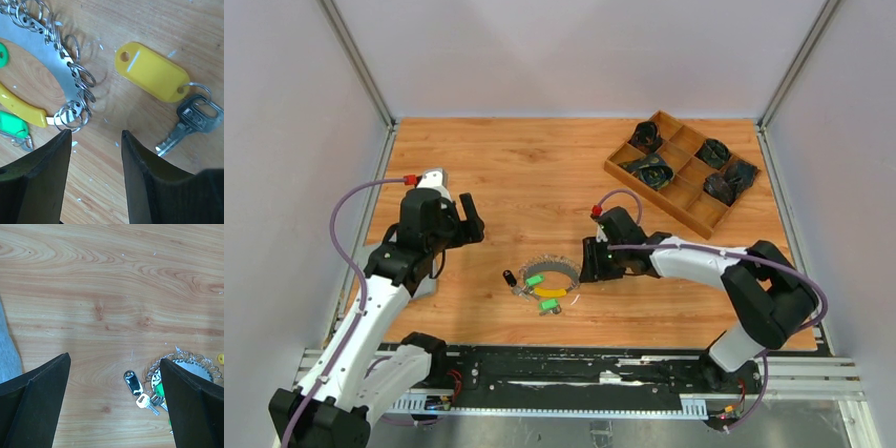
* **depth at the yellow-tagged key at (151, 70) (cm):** 12
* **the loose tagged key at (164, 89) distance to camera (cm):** 12
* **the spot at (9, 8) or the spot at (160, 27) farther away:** spot at (9, 8)
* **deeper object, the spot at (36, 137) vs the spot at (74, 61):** spot at (36, 137)
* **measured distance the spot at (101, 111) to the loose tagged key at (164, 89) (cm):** 5
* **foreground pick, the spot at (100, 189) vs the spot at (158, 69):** spot at (158, 69)
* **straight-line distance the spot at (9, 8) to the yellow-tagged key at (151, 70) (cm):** 12
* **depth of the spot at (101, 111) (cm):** 16
